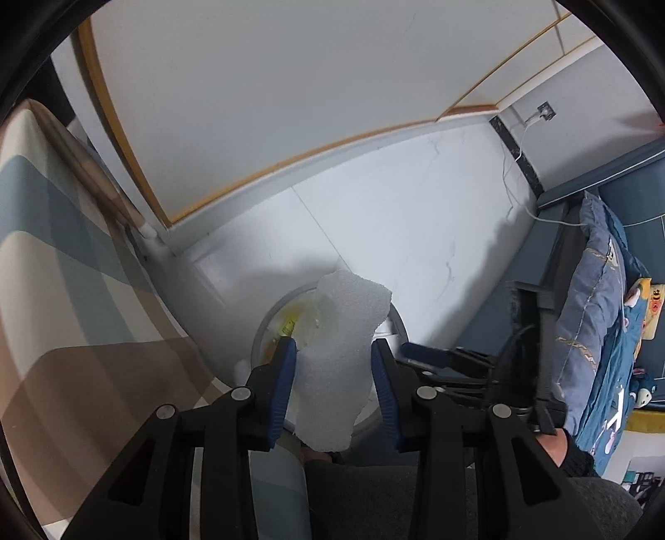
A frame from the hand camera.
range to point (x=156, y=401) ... 4.5 inches.
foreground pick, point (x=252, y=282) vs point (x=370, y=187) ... Point (x=252, y=282).
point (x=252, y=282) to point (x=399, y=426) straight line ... 18.7 inches.
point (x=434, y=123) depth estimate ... 26.1 inches.
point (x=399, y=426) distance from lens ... 2.6 inches.
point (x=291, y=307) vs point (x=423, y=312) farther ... Point (x=423, y=312).
